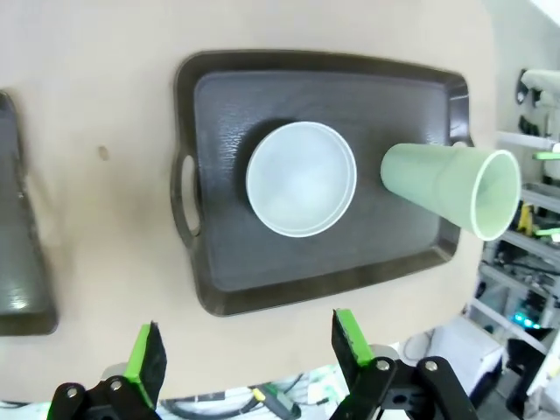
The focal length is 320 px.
more distant: the surface at (x=62, y=139) or the surface at (x=382, y=317): the surface at (x=382, y=317)
depth at the bowl at (x=302, y=179): 345 mm
the surface at (x=7, y=306)/the surface at (x=61, y=71) closer to camera: the surface at (x=61, y=71)
the surface at (x=465, y=323) depth (from camera): 1831 mm
estimated depth of the surface at (x=306, y=243): 385 mm
measured depth of the surface at (x=476, y=51): 386 mm
